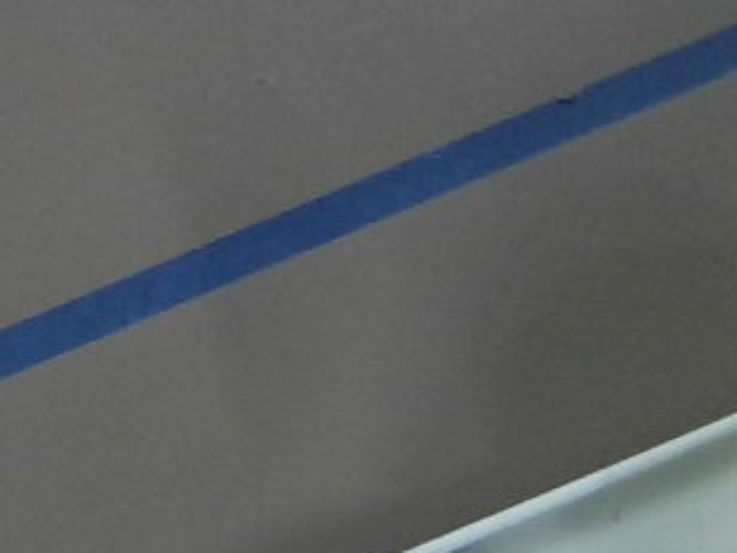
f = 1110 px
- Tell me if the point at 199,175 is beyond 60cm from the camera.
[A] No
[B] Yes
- [A]
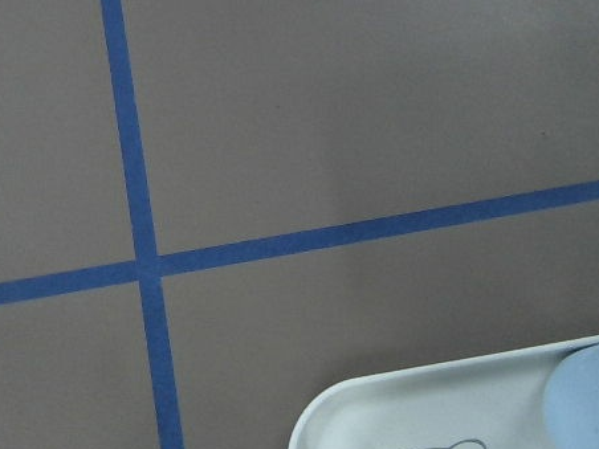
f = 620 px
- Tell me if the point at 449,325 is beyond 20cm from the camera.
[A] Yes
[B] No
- [A]
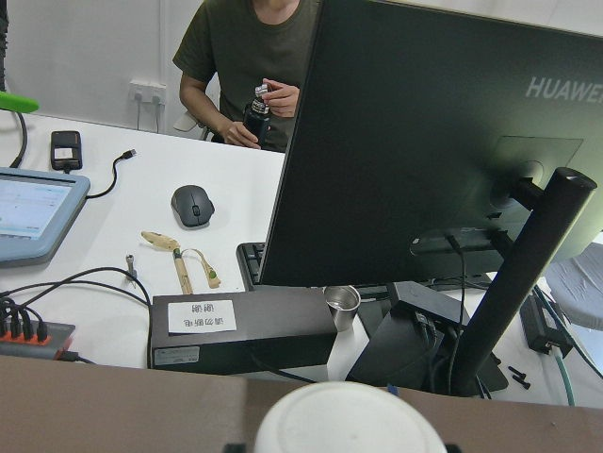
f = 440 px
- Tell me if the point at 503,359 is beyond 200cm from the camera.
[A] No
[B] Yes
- [A]
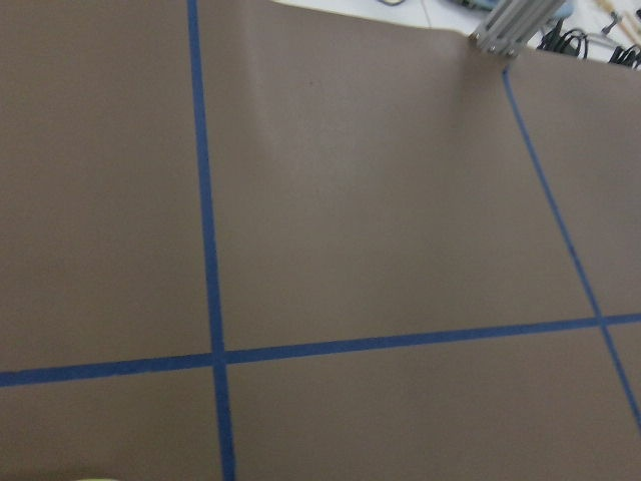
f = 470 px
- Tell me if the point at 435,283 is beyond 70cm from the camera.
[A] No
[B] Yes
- [A]
